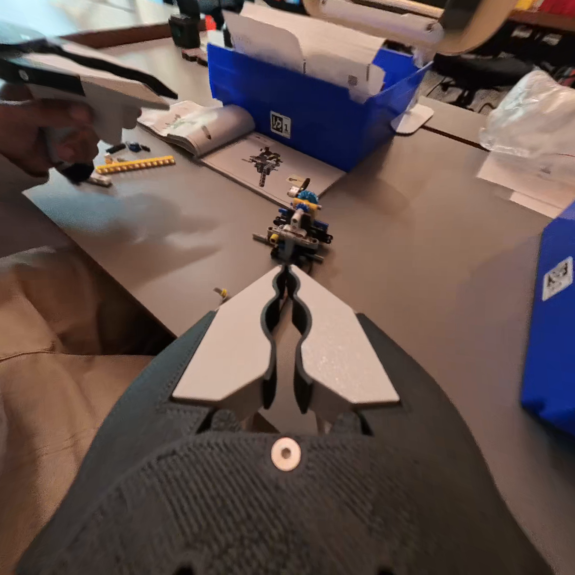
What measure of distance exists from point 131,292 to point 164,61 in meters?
0.697

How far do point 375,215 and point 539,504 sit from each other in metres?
0.292

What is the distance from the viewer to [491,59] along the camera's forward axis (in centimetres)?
173.3

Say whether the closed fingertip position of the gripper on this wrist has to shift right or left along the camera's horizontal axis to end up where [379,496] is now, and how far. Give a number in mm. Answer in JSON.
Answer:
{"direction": "right", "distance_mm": 17}

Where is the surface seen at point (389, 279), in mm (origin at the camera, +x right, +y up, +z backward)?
(110, 8, -261)

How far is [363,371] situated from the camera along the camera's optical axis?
7.2 centimetres

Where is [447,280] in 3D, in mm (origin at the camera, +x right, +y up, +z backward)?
(176, 7, -265)

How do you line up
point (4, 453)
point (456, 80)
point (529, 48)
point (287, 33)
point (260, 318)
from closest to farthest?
point (260, 318) → point (4, 453) → point (287, 33) → point (529, 48) → point (456, 80)

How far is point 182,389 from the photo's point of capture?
0.066 m

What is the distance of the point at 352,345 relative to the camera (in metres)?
0.080

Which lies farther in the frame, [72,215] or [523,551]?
[72,215]

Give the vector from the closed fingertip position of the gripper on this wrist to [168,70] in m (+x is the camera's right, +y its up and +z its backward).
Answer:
(-0.283, 0.500, -0.421)

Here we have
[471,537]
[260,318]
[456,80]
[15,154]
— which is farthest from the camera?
[456,80]

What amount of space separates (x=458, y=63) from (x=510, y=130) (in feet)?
6.570

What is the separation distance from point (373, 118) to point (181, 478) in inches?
16.04

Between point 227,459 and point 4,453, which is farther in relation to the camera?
point 4,453

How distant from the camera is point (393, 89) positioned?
0.313m

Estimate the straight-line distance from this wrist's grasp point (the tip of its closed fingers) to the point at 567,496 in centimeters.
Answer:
24.5

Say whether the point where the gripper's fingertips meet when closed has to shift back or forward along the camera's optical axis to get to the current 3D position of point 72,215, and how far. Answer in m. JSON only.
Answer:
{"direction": "forward", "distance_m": 0.134}

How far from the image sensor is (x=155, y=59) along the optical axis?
0.611m

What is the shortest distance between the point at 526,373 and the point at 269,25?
0.456 meters

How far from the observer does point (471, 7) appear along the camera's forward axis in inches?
12.35

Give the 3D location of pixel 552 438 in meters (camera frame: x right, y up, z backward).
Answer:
(0.201, -0.115, -0.183)

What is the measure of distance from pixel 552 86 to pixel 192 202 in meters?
0.563

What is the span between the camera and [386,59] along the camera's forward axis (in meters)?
0.403

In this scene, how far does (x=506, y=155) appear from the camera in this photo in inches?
17.18

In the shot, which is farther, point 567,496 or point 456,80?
point 456,80
